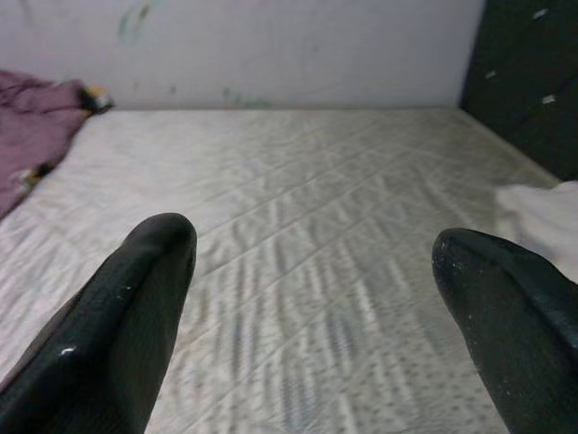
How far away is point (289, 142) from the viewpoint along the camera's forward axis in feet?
3.675

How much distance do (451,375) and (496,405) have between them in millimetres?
488

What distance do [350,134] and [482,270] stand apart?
114.0cm

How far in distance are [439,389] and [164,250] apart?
1.663 ft

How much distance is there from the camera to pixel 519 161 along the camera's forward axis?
1041 mm

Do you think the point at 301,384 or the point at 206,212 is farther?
the point at 206,212

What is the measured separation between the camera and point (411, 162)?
1.024m

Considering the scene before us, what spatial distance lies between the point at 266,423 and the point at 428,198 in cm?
62.0

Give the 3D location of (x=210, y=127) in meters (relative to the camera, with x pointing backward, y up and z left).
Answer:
(-1.204, 0.282, 0.247)

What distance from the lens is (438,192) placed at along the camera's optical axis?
0.896 m

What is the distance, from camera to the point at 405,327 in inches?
22.28

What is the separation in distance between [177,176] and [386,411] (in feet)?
2.295

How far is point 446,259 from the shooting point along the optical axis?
0.095 m

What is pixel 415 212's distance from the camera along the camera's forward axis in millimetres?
825

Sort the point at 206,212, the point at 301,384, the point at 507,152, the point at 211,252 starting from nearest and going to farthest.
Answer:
the point at 301,384 < the point at 211,252 < the point at 206,212 < the point at 507,152

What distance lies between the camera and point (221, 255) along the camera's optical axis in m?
0.696

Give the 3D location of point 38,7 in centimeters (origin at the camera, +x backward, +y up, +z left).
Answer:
(-116.1, 63.7, 75.8)

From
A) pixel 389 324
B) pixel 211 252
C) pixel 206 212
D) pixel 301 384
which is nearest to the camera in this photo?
pixel 301 384

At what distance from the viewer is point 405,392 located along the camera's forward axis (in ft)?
1.577

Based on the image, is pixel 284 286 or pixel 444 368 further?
pixel 284 286

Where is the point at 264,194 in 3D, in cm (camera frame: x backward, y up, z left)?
(-87.4, 5.1, 5.6)

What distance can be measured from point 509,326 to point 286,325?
51.5 centimetres

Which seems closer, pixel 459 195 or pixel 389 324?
pixel 389 324
